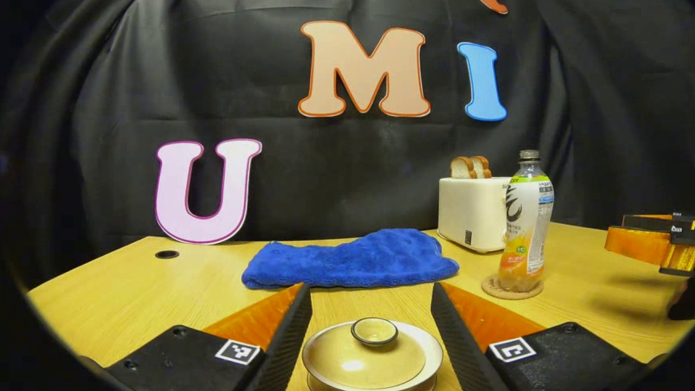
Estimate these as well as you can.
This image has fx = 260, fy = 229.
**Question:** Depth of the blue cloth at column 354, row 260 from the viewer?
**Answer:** 0.467 m

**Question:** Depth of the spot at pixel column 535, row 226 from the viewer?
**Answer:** 0.285 m

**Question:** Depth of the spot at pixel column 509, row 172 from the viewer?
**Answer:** 0.842 m

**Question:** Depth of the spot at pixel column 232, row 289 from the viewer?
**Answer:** 0.386 m

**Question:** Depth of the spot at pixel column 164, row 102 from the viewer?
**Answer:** 0.682 m

